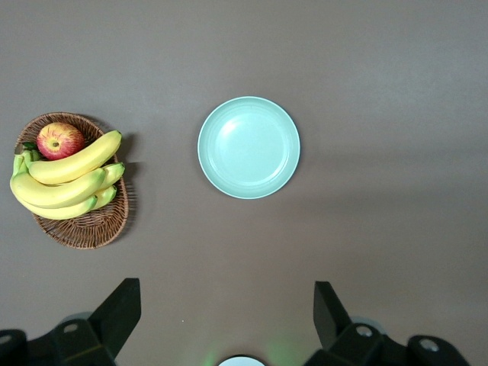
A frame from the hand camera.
Find how much the pale mint plate located at <249, 147> is above or below the end effector axis, per the wrist camera. (in m)
Answer: up 0.10 m
Does the pale mint plate located at <249, 147> appear on the right-hand side relative to the gripper? Write 1 for yes and 0 for no.
Answer: 1
The pale mint plate located at <249, 147> — how far ahead of the fingertips along the approach axis? (in m)
Answer: 0.44 m
